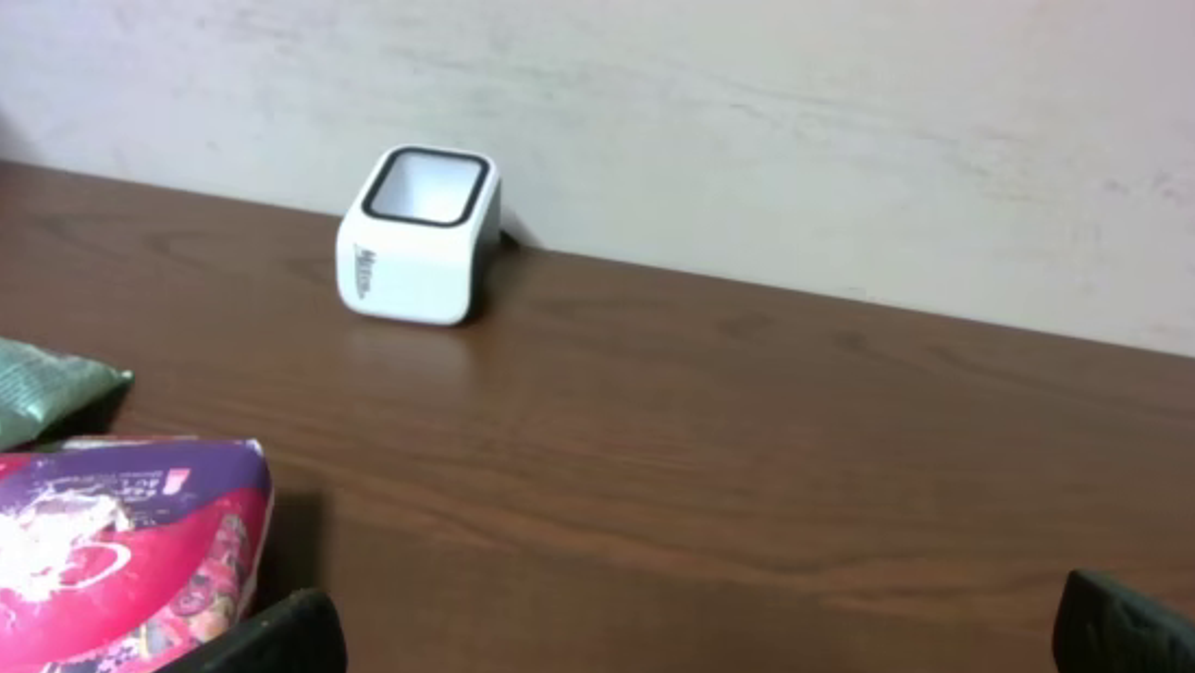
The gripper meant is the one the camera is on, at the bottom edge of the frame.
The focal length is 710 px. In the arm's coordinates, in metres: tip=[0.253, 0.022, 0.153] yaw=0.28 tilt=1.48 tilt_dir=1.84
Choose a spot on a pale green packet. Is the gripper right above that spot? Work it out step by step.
Pale green packet: at (51, 384)
Spot straight below the gripper: below the image
Offset right in the image ≈ -0.283 m
Offset up in the image ≈ 0.214 m
Image right, in the arm's axes = (cos(yaw), sin(yaw)) = (cos(0.28), sin(0.28)) = (0.961, 0.276)
Image up, in the arm's axes = (-sin(yaw), cos(yaw)) = (-0.276, 0.961)
Move = offset right * image right + offset up * image up = -0.283 * (0.961, 0.276) + 0.214 * (-0.276, 0.961) = (-0.331, 0.128) m
Target = tip + move = (0.253, 0.022) + (-0.331, 0.128) = (-0.078, 0.150) m
Length of the move = sqrt((-0.331)^2 + 0.128^2) = 0.355 m
Lined up (within 0.02 m)? 0.355 >= 0.02, so no
